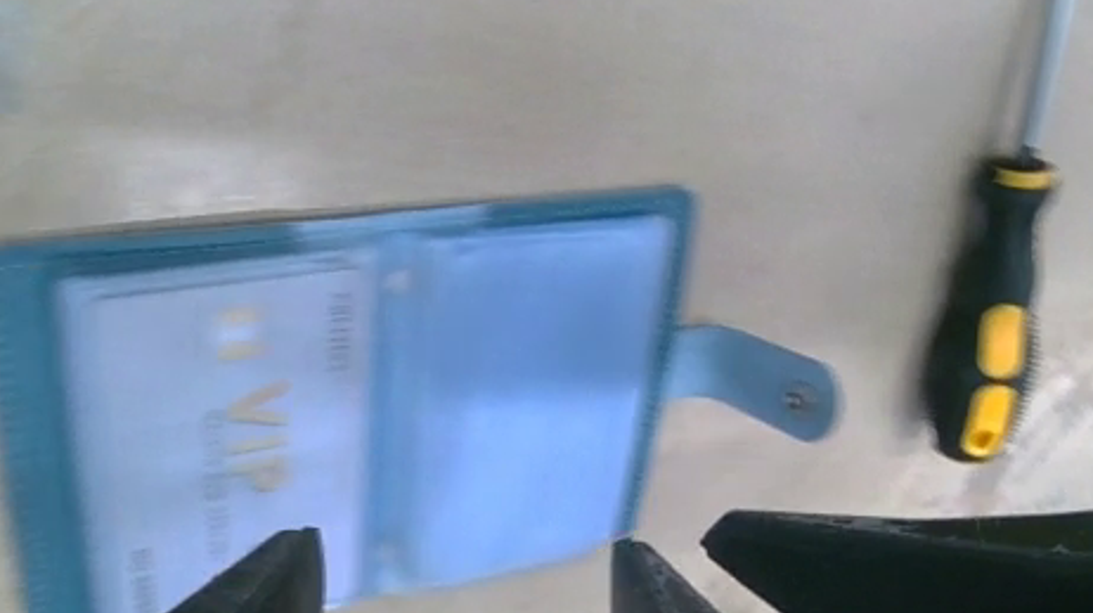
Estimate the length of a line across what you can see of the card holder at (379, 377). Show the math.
Physical size ≈ 15.8 cm
Edge pixels: (2, 460), (676, 320)
Size in pixels = √((676 − 2)² + (460 − 320)²) = 688 px
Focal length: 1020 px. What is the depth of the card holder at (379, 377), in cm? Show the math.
Distance from the camera = focal length × physical size / size in pixels = 1020 × 15.8 / 688 = 23.4 cm
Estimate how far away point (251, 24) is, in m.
0.180
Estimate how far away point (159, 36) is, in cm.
17.4
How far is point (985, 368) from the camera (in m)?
0.315
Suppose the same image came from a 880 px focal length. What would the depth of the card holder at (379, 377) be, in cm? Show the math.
Distance from the camera = focal length × physical size / size in pixels = 880 × 15.8 / 688 = 20.2 cm
